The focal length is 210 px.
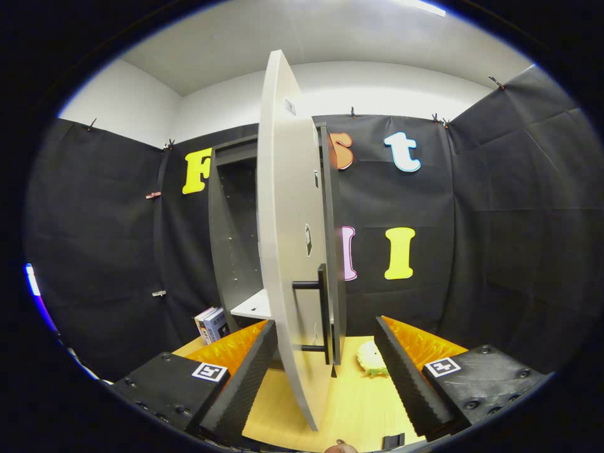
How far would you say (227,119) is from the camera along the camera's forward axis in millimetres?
1061

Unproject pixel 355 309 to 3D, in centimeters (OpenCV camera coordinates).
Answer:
(26.6, 48.5, 94.8)

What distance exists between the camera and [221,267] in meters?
0.582

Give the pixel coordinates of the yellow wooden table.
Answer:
[352,402]

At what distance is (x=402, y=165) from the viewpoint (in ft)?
2.960

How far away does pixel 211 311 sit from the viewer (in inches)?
27.87

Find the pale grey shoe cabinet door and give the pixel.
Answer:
[289,239]

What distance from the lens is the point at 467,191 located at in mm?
762

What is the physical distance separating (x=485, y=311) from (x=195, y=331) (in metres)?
1.562

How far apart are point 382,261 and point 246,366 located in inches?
37.57

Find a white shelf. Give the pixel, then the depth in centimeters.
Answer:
(252, 306), 61.5 centimeters

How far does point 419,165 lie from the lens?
886mm

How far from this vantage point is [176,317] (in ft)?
3.146

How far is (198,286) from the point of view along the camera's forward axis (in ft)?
3.273

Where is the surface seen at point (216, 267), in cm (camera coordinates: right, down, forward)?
(-25.6, 13.3, 56.1)

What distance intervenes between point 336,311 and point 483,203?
84.7 cm

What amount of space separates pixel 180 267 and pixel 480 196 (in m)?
1.611

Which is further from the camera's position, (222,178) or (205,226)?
(205,226)

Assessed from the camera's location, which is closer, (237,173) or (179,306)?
(237,173)

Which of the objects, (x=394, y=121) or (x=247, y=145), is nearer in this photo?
(x=247, y=145)
